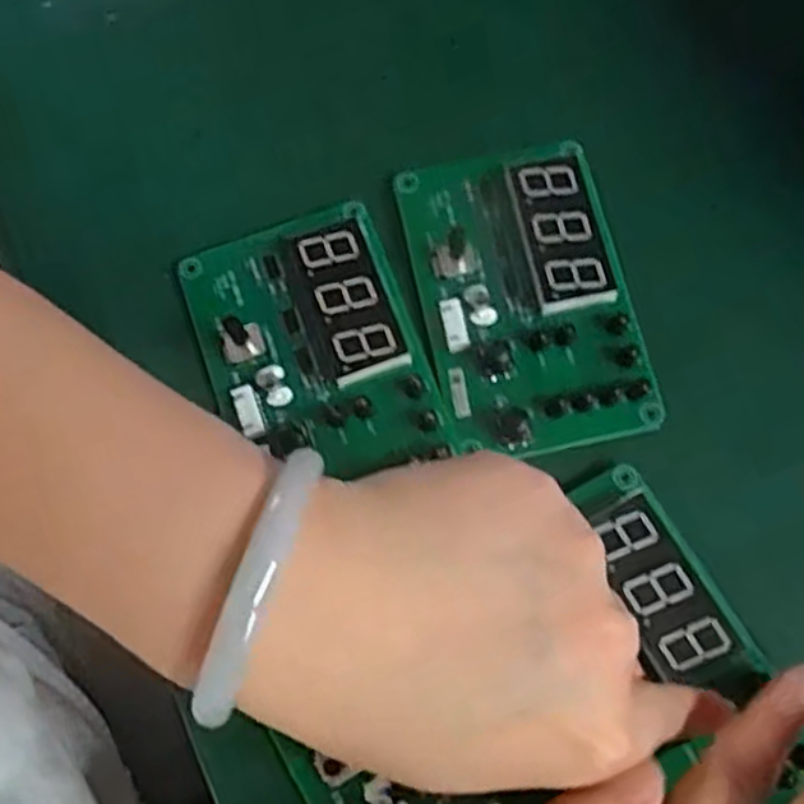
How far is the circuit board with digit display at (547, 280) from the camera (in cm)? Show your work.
Endpoints: (492, 156), (565, 450)
Actual size ≈ 11.3 cm
Apparent size = √((565 − 492)² + (450 − 156)²) = 303 px
Focal length ≈ 850 px
Depth = focal length × actual size ÷ apparent size = 850 × 11.3 ÷ 303 = 31.7 cm
